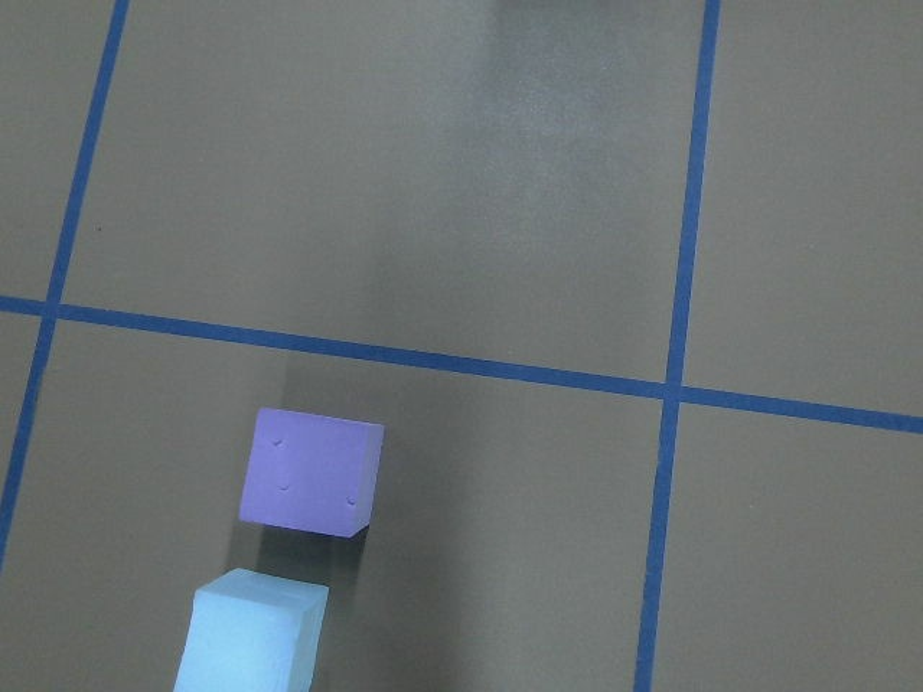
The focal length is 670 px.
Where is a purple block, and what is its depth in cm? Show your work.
Location: (312, 473)
Edge pixels: (302, 531), (320, 416)
Apparent span = sqrt((320 - 302)**2 + (531 - 416)**2) = 116 px
Real span ~ 6.1 cm
Depth = focal length * real span / apparent span = 670 * 6.1 / 116 = 35.2 cm
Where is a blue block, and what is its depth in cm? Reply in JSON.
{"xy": [253, 650], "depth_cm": 33.9}
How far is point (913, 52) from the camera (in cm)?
43.4
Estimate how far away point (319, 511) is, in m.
0.350
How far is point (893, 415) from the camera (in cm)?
40.4
